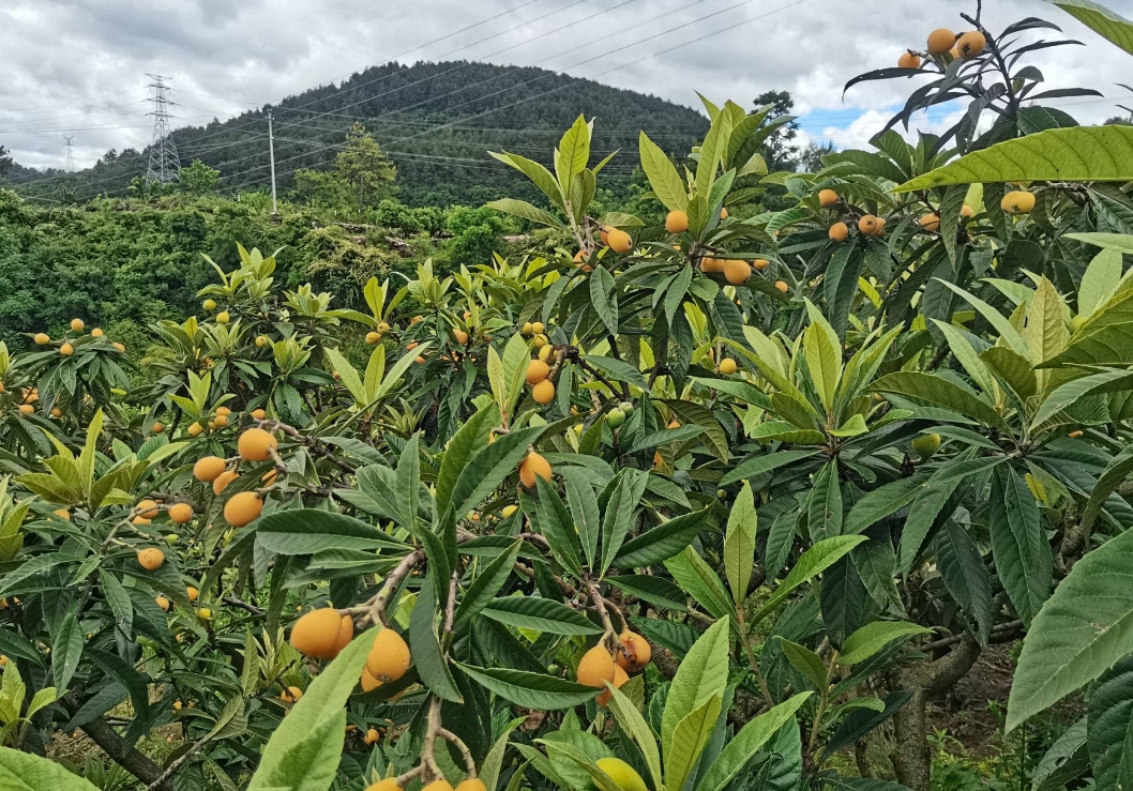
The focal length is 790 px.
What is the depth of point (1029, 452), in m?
0.948
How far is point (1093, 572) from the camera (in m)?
0.561
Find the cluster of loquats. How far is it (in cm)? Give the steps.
Position in the image: (613, 662)
Edge pixels: (584, 685), (645, 639)
Size in pixels = √((645 − 584)² + (685 − 639)²) = 76 px
Actual size ≈ 7.5 cm
Depth = focal length × actual size ÷ size in pixels = 790 × 7.5 ÷ 76 = 78.0 cm
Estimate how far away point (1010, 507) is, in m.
0.932
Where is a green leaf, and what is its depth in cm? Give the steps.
Position in the image: (1018, 543)
Edge pixels: (1003, 467), (1029, 624)
Size in pixels = √((1029 − 1003)² + (624 − 467)²) = 159 px
Actual size ≈ 18.6 cm
Depth = focal length × actual size ÷ size in pixels = 790 × 18.6 ÷ 159 = 92.4 cm
